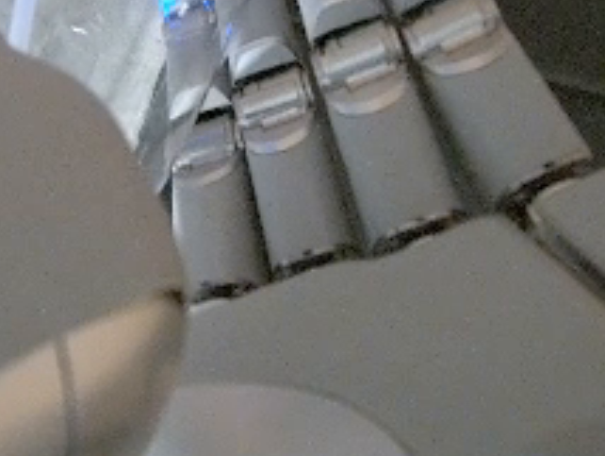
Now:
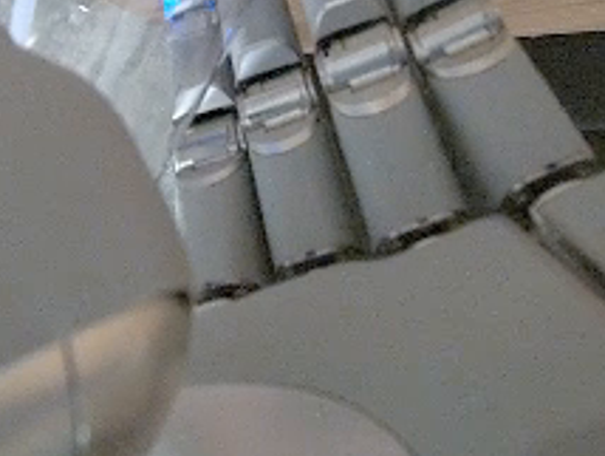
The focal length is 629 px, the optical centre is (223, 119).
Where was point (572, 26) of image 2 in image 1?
out of view
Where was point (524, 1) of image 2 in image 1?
out of view
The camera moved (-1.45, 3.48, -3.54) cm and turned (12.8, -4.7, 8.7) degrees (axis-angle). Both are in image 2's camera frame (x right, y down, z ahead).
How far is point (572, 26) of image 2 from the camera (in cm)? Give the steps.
In image 1: out of view, so can't triangulate
Depth by eye ≈ 58.1 cm
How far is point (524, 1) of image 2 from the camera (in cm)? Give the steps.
In image 1: out of view, so can't triangulate
Depth by eye ≈ 55.9 cm
